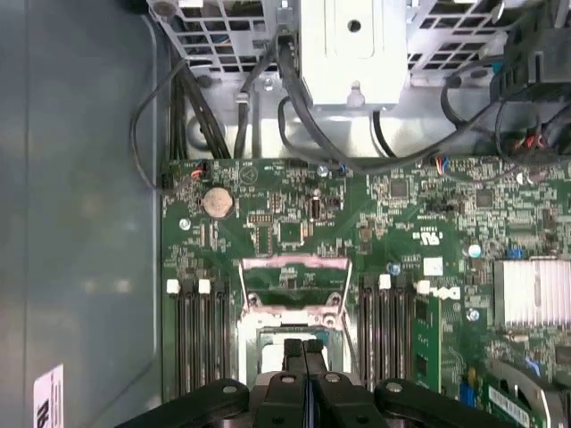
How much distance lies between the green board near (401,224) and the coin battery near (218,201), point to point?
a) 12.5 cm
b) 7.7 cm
a)
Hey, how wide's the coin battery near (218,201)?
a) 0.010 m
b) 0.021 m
b)
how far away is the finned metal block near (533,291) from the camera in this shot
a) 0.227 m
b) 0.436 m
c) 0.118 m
a)
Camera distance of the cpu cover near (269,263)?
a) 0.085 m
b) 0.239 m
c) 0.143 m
b)
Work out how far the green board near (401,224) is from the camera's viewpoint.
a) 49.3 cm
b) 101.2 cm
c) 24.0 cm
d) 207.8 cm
c)
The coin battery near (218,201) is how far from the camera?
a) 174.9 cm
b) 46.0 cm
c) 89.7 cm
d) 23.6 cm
d)
